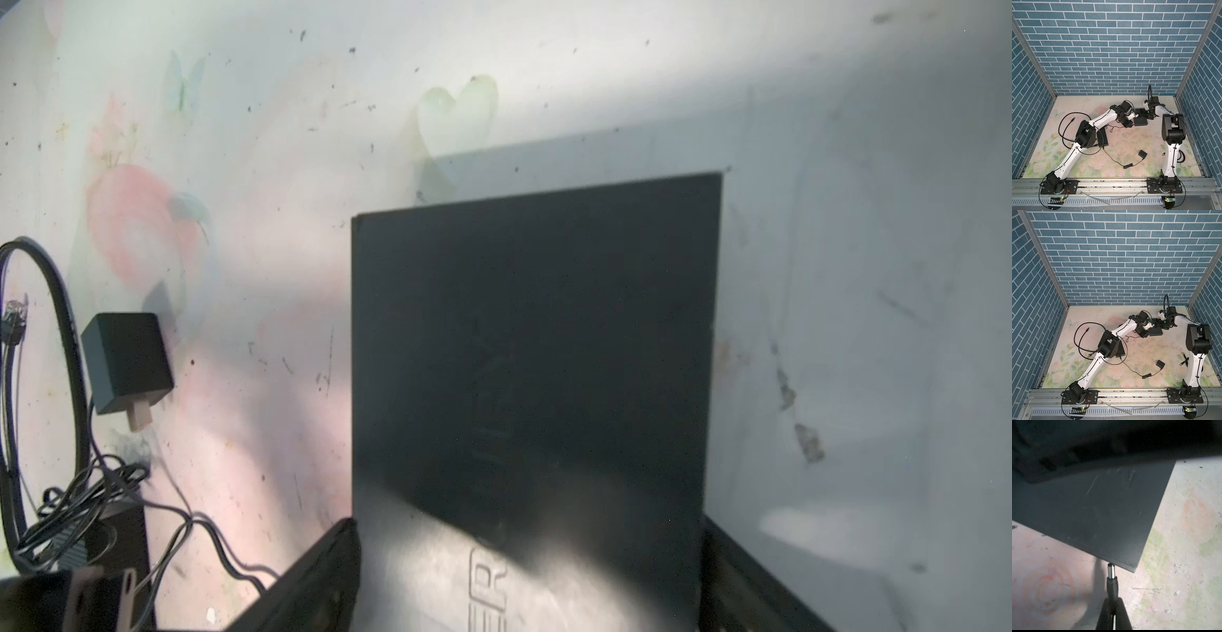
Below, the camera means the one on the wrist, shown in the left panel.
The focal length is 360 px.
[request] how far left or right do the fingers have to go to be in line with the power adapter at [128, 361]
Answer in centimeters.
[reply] left by 22.3
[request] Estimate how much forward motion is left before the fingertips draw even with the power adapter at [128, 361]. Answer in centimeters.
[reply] 11.8
